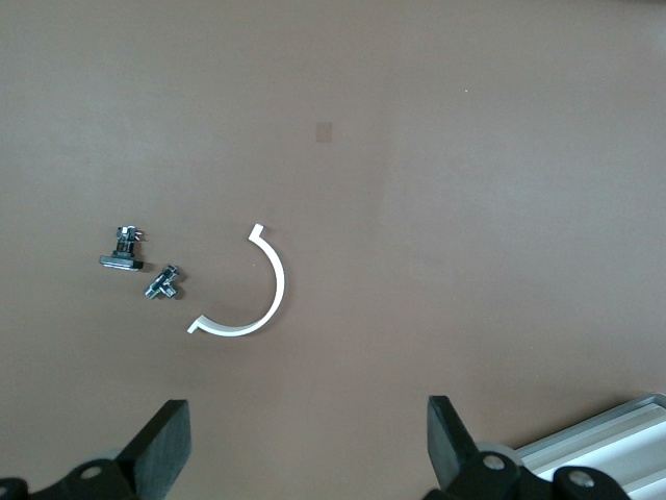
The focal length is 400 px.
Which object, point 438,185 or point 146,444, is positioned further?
point 438,185

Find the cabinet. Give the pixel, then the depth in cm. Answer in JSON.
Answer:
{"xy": [604, 438], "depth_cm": 55.5}

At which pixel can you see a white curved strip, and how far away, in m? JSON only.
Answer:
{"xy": [278, 280], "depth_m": 0.601}

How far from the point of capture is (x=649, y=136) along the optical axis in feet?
1.89

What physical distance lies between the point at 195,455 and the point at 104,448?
0.15 metres

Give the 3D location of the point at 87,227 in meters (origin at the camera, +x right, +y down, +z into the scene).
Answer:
(-0.379, -0.041, 0.611)

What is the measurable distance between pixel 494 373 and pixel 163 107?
2.088 feet

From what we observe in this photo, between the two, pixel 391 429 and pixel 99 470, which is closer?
pixel 99 470

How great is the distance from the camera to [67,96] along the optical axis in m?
0.60

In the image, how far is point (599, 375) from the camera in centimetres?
60.6

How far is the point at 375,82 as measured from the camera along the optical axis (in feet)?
1.91

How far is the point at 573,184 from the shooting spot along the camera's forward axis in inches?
23.04

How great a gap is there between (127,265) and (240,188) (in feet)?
0.66

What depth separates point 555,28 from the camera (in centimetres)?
56.8

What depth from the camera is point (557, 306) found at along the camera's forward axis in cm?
60.0

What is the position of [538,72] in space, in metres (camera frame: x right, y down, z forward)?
(0.291, -0.262, 0.574)

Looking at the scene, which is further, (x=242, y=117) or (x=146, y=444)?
(x=242, y=117)

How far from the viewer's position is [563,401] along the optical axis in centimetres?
61.1

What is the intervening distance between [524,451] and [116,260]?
674 millimetres
